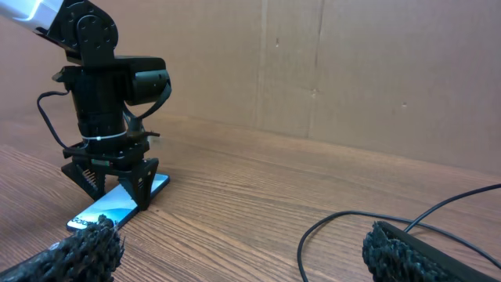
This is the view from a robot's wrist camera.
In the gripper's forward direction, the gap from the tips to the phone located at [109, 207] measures 23.3 cm.
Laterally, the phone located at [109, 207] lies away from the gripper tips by 21.2 cm to the left.
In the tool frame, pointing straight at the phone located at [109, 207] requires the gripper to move down.
